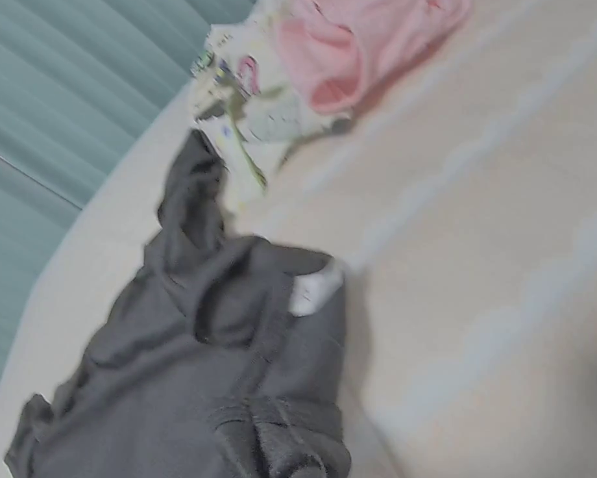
Question: Verify: point (90, 160) has smaller depth from the camera than point (383, 153).
Options: No | Yes
Answer: No

Question: How far is point (133, 80) from point (210, 93)?
Options: 123.1 cm | 35.4 cm | 66.0 cm
Answer: 123.1 cm

Question: is point (117, 365) more distant from the lens than point (531, 391)
Options: No | Yes
Answer: Yes

